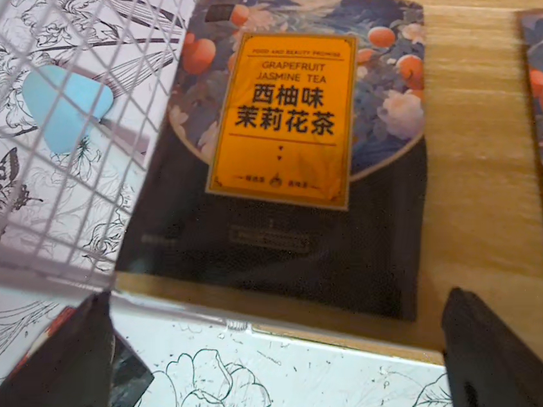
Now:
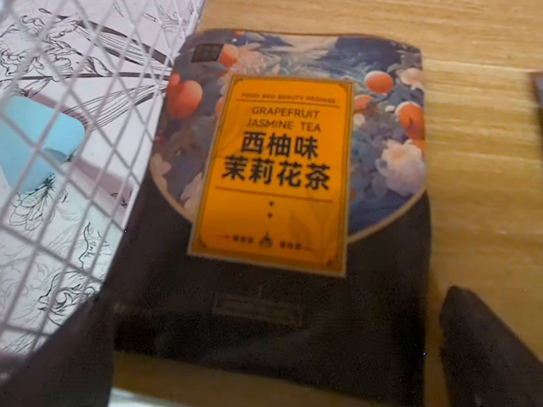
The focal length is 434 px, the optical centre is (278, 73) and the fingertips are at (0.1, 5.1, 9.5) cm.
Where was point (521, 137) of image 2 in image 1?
[504, 72]
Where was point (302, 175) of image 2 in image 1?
[308, 122]
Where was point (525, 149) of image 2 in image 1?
[507, 82]
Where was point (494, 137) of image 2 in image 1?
[478, 73]
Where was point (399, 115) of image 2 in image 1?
[400, 67]
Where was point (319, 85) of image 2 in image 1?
[324, 41]
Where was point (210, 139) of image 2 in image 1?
[224, 91]
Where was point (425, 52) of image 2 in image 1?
[424, 6]
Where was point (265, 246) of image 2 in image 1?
[275, 185]
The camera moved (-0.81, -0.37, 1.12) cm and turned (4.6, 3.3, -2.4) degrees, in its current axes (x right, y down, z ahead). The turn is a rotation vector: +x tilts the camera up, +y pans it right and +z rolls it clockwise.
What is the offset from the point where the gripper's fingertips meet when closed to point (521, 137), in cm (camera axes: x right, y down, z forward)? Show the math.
Same point in image 1: (504, 72)
Lens distortion: small
Without the rotation = (504, 72) rotated by (-4.6, -3.3, 2.4) degrees = (473, 115)
Parallax in x = 473 - 521 = -48 px
Pixels from centre = 473 - 278 = 195 px
Depth = (focal length * move right - pixels from centre * move ahead) / parallax = (434 * (-0.81) - 195 * 1.12) / (-48) = (-351.54 - 218.4) / (-48) = -569.94 / (-48) = 11.9 cm
Right of the camera = (x - centre x) * depth / focal length = (521 - 278) * 11.9 / 434 = 6.7 cm
Down from the camera = (y - centre y) * depth / focal length = (137 - 73) * 11.9 / 434 = 1.8 cm
Offset = (right, down, depth) - fingertips = (6.7, 1.8, 11.9) - (0.1, 5.1, 9.5) = (6.6, -3.3, 2.4) cm
Between the fingers? no
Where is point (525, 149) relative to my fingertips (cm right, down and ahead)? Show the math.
Same point in image 1: (507, 82)
Lens distortion: small
Without the rotation = (507, 82) rotated by (-4.6, -3.3, 2.4) degrees = (476, 125)
Parallax in x = 476 - 525 = -49 px
Pixels from centre = 476 - 278 = 198 px
Depth = (focal length * move right - pixels from centre * move ahead) / parallax = (434 * (-0.81) - 198 * 1.12) / (-49) = (-351.54 - 221.76) / (-49) = -573.3 / (-49) = 11.7 cm
Right of the camera ~ 6.7 cm
Down from the camera ~ 1.9 cm
Offset = (right, down, depth) - fingertips = (6.7, 1.9, 11.7) - (0.1, 5.1, 9.5) = (6.6, -3.2, 2.2) cm
Between the fingers? no
